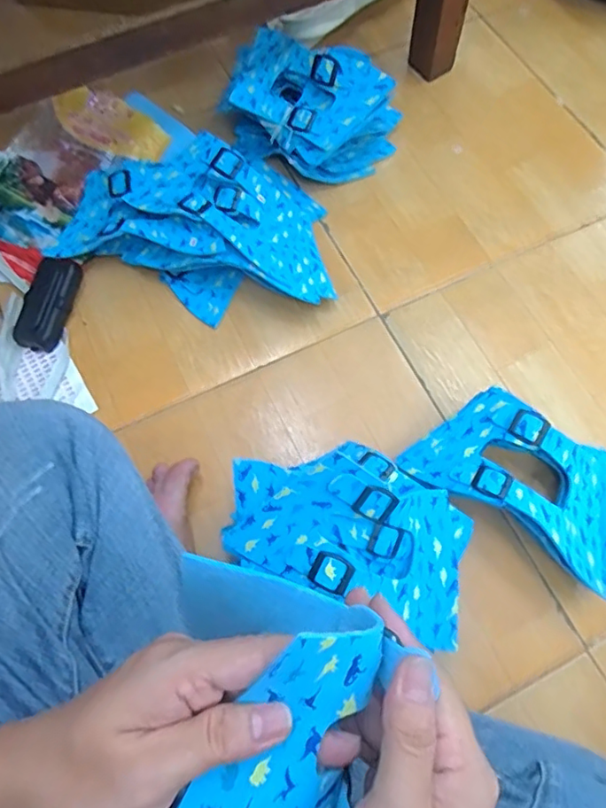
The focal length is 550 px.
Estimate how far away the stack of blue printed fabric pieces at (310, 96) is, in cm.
69.7
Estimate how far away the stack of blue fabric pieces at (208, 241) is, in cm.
65.0
